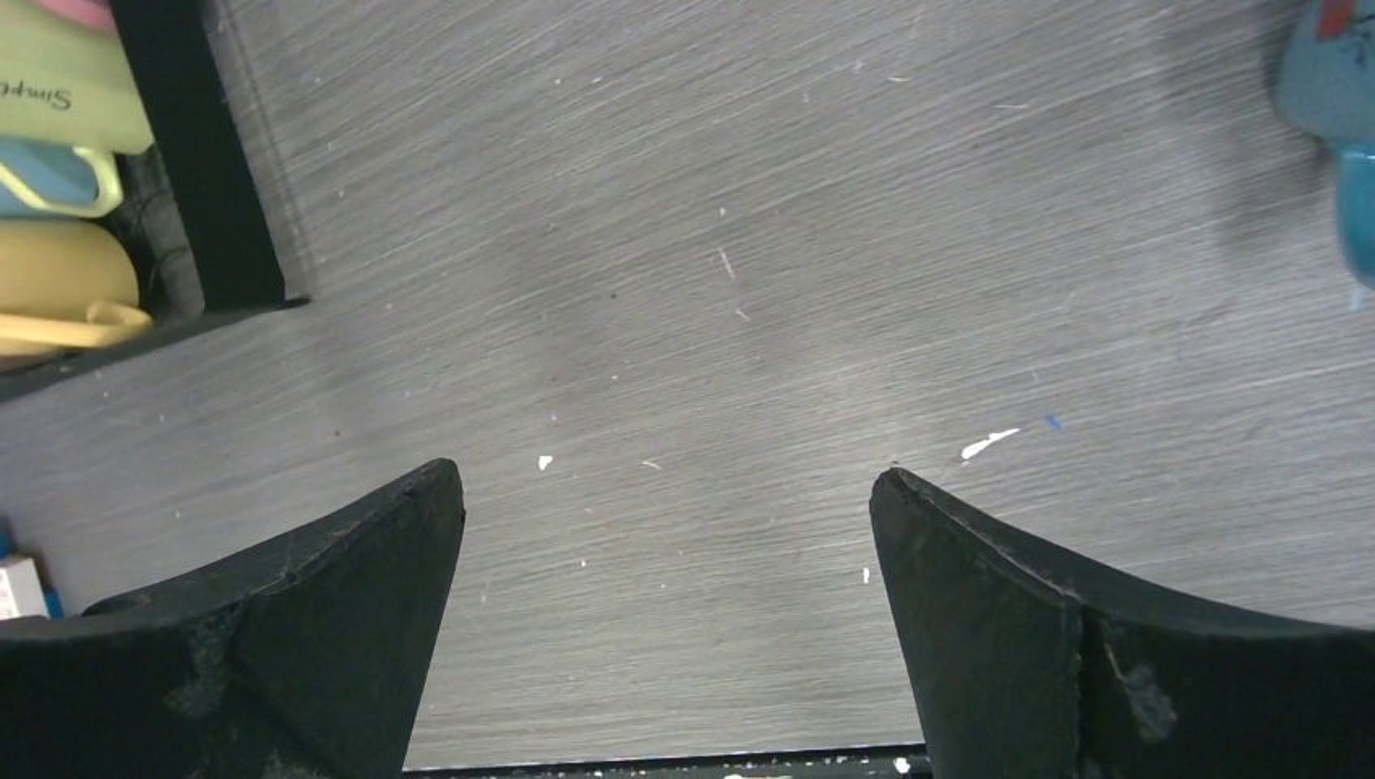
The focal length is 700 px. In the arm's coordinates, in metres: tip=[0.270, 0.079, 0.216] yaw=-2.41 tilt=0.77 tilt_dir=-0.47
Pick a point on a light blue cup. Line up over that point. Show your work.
Light blue cup: at (59, 179)
Spot straight below the gripper: (812, 369)
Gap right in the picture ≈ -0.403 m
Gap up in the picture ≈ 0.099 m
Picture right, in the arm's axes = (cos(yaw), sin(yaw)) = (cos(-2.41), sin(-2.41)) = (-0.744, -0.668)
Picture up, in the arm's axes = (-sin(yaw), cos(yaw)) = (0.668, -0.744)
Move = gap right × picture right + gap up × picture up = -0.403 × (-0.744, -0.668) + 0.099 × (0.668, -0.744) = (0.366, 0.196) m
New position = tip + move = (0.270, 0.079) + (0.366, 0.196) = (0.636, 0.275) m
Length of the move = √(0.366² + 0.196²) = 0.415 m
Lined up to begin with (within 0.02 m)? 0.415 ≥ 0.02, so no
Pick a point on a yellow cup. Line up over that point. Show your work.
Yellow cup: at (68, 283)
Spot straight below the gripper: (812, 369)
Gap right in the picture ≈ -0.419 m
Gap up in the picture ≈ 0.043 m
Picture right, in the arm's axes = (cos(yaw), sin(yaw)) = (cos(-2.41), sin(-2.41)) = (-0.744, -0.668)
Picture up, in the arm's axes = (-sin(yaw), cos(yaw)) = (0.668, -0.744)
Move = gap right × picture right + gap up × picture up = -0.419 × (-0.744, -0.668) + 0.043 × (0.668, -0.744) = (0.340, 0.248) m
New position = tip + move = (0.270, 0.079) + (0.340, 0.248) = (0.610, 0.327) m
Length of the move = √(0.340² + 0.248²) = 0.421 m
Lined up to begin with (within 0.02 m)? 0.421 ≥ 0.02, so no
